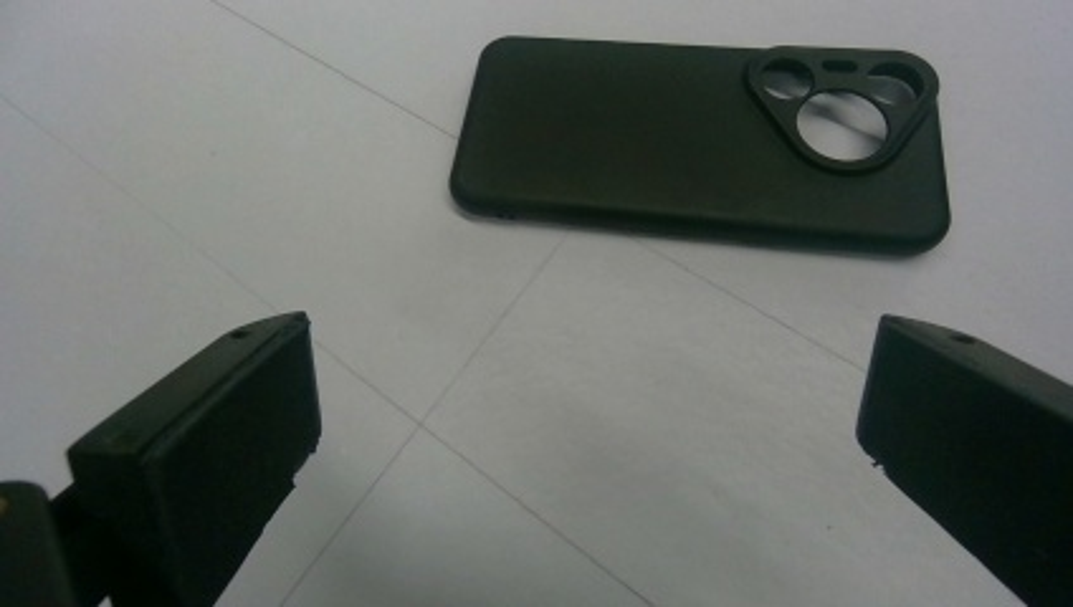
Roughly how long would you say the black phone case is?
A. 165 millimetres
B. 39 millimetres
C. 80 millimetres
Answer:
A. 165 millimetres
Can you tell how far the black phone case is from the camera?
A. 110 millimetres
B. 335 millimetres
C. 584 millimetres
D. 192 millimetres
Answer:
D. 192 millimetres
